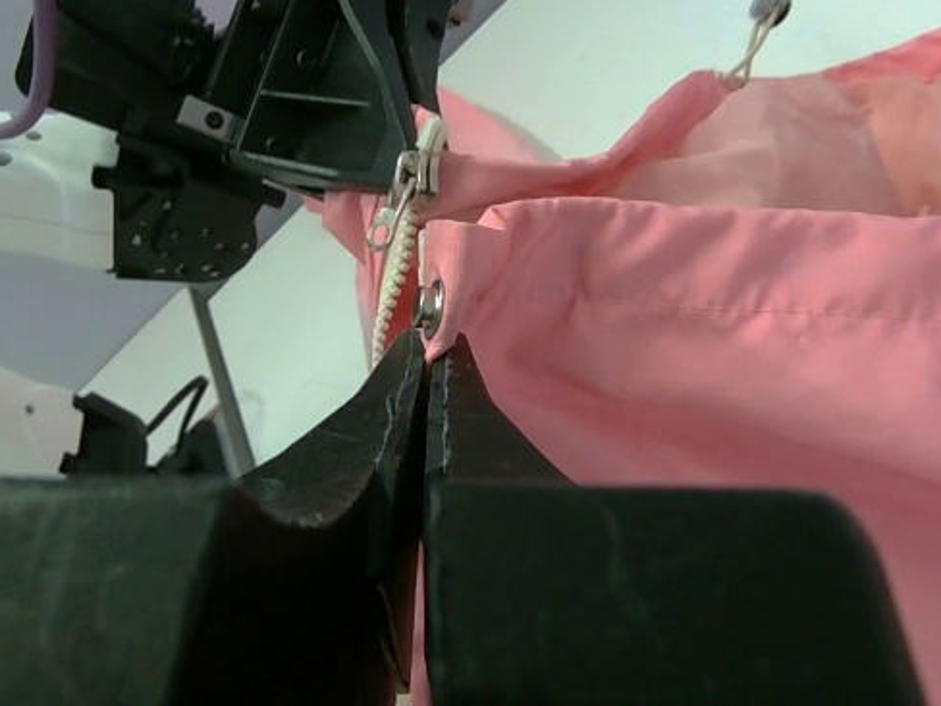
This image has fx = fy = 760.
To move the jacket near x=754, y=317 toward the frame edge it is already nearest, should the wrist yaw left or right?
Left.

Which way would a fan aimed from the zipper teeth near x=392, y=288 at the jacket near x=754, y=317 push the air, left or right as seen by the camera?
Right.

